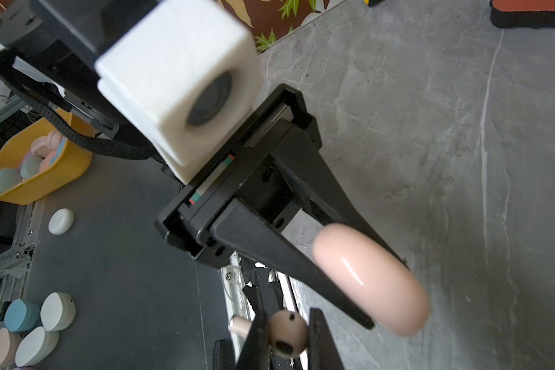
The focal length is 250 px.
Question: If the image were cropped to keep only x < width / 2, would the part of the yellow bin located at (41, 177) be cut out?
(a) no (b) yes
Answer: (a) no

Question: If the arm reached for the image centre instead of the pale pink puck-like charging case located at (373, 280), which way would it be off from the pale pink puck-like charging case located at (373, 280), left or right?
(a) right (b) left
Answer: (b) left

